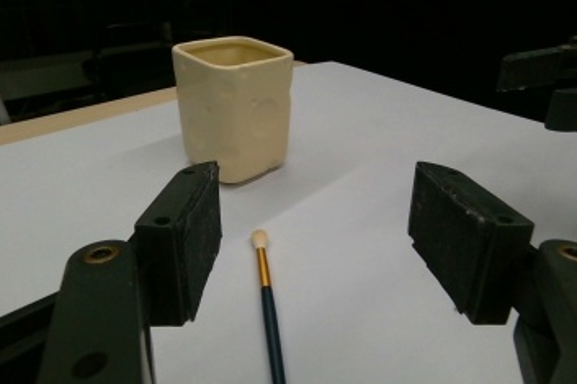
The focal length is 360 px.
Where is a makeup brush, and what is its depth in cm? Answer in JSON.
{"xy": [260, 239], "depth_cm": 25.9}
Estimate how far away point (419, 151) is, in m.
0.40
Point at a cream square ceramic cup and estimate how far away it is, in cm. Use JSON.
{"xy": [232, 69], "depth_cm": 25.8}
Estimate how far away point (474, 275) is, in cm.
7.7
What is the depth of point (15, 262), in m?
0.24
